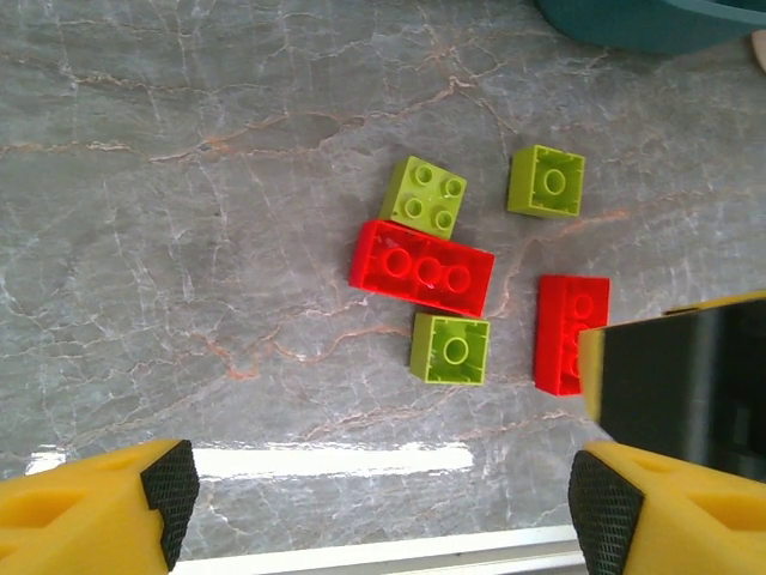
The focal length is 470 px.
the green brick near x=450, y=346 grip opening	0.04 meters
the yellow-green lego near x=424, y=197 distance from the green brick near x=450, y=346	0.07 meters
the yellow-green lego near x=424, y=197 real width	0.03 meters
